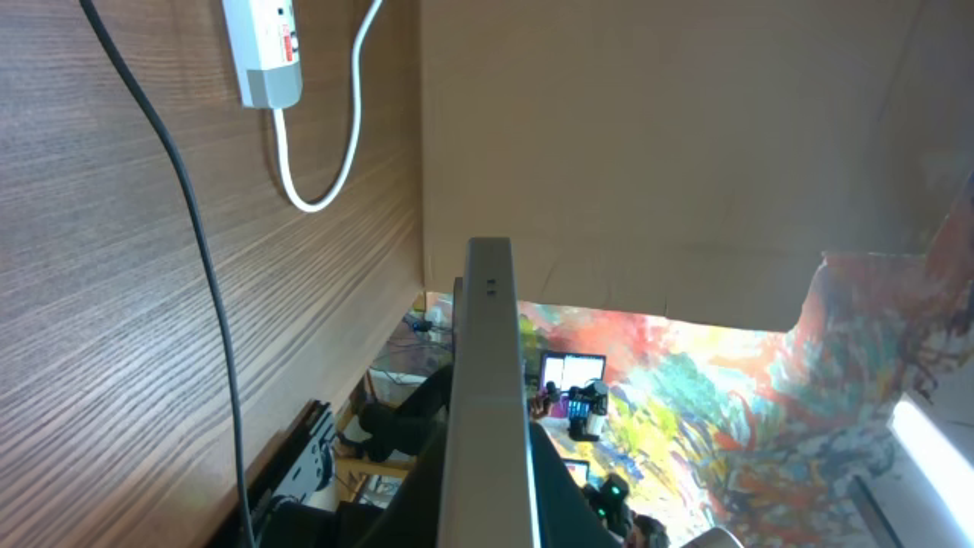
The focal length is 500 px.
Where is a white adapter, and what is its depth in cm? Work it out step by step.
Pixel: (262, 29)
Endpoints: (233, 56), (298, 48)
Apparent span = sqrt((298 - 233)^2 + (56 - 48)^2) = 65 px
True span: about 5.1 cm
Distance from the camera = focal length * true span / apparent span = 500 * 5.1 / 65 = 39.2 cm
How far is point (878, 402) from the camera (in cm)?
243.3
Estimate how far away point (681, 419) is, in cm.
277.0
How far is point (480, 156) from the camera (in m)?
0.80
